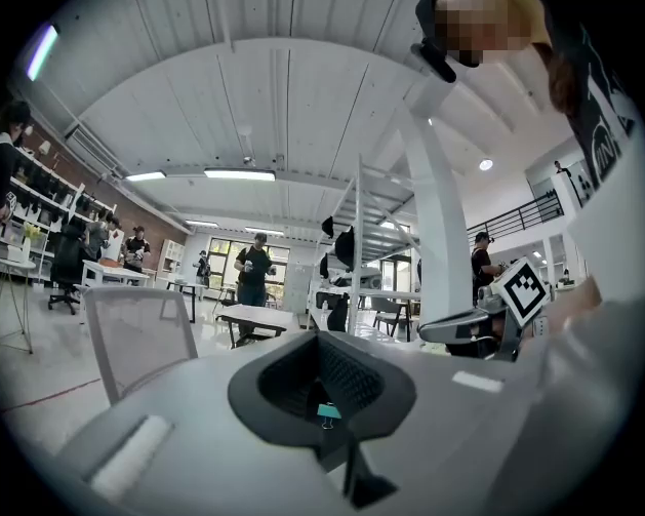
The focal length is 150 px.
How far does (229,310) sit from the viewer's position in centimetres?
145.3

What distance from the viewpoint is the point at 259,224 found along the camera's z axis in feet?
14.571

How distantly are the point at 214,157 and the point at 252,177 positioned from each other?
3.035ft

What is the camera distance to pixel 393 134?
1.407 m

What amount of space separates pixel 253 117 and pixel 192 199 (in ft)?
10.930

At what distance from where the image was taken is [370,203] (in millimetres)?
1478

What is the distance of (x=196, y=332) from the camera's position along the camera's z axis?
77.10 inches

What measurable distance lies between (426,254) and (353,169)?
6.842 feet

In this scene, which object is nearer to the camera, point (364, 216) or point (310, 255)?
point (364, 216)

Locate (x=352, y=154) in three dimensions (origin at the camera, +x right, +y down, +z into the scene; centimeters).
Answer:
(45.6, -155.3, 204.4)

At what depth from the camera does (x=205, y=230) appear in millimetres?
4381

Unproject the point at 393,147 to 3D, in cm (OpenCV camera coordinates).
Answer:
(88.3, -136.2, 157.5)

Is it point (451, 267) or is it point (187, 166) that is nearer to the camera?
point (451, 267)

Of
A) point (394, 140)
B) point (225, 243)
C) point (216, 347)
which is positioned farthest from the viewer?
point (225, 243)

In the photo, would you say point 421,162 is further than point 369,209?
No

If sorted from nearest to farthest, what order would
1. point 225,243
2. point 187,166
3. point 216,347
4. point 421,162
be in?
point 421,162, point 216,347, point 187,166, point 225,243

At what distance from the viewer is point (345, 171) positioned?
7.963 ft

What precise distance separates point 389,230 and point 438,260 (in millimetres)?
384

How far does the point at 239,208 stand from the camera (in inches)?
153.54

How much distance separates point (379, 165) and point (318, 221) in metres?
2.721

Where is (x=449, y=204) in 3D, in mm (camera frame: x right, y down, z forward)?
(821, -339, 811)

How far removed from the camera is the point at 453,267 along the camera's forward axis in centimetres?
71.7

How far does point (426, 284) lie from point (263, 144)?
2630 mm
